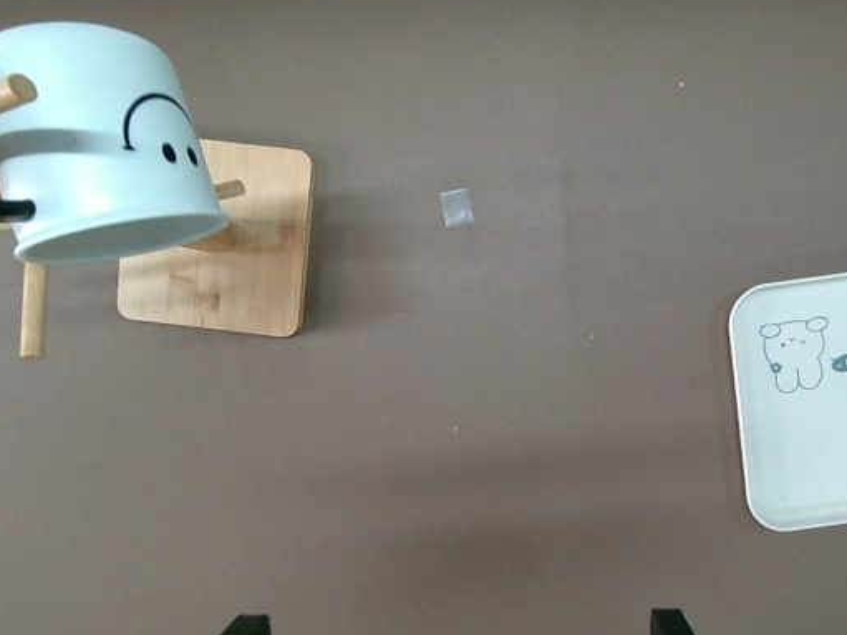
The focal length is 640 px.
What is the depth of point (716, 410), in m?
0.563
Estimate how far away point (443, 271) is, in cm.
55.5
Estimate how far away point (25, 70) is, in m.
0.268
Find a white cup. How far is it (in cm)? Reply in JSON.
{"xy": [96, 161], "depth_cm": 28.1}
